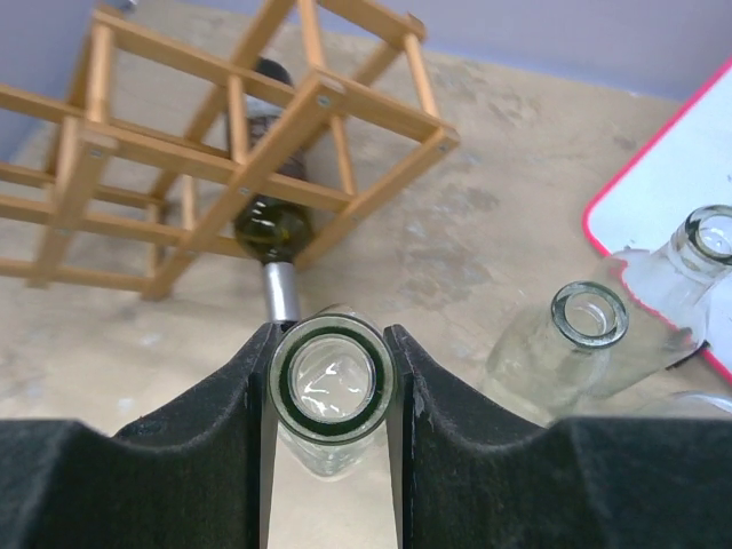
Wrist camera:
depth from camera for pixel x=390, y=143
56.9 cm.
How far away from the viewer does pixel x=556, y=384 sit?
24.4 cm.
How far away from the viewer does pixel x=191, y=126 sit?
46.7 cm.
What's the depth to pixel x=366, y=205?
41.8 cm.
